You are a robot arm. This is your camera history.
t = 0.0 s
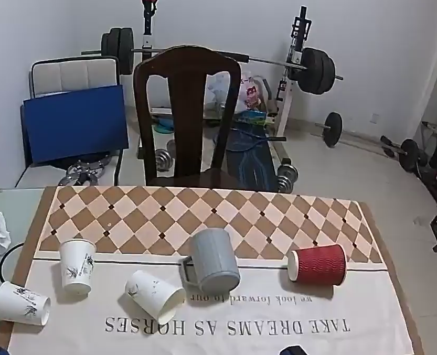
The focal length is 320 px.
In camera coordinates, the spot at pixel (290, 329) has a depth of 1.8 feet.
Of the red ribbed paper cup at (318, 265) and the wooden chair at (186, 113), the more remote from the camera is the wooden chair.
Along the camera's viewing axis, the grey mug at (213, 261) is 1.8 feet out.
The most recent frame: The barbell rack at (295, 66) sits 6.9 feet from the camera.
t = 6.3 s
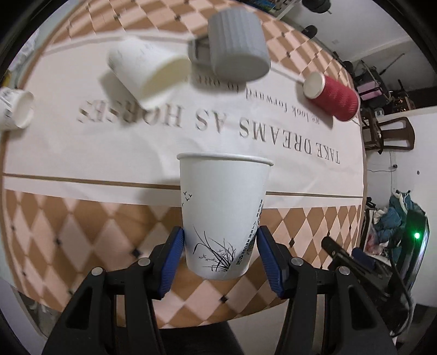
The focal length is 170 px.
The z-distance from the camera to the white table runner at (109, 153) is 0.5 feet.
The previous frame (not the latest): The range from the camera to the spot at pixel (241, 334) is 1.7 feet.
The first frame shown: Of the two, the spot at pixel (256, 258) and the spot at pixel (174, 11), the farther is the spot at pixel (174, 11).
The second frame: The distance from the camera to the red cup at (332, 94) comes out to 0.7 feet.
